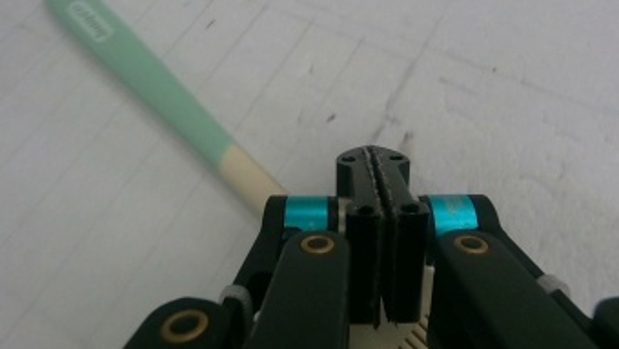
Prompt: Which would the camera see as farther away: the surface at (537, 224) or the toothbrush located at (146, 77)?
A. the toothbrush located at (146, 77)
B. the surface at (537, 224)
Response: A

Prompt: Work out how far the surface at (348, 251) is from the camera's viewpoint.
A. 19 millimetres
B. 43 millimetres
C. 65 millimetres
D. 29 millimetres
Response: C

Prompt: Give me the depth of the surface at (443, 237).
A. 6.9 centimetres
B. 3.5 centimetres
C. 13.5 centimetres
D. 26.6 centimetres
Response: A

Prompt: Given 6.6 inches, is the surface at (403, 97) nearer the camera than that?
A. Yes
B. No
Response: A

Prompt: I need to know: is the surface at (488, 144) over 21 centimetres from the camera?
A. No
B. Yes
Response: A

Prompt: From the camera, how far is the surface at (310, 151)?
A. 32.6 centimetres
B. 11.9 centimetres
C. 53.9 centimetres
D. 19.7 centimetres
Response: B

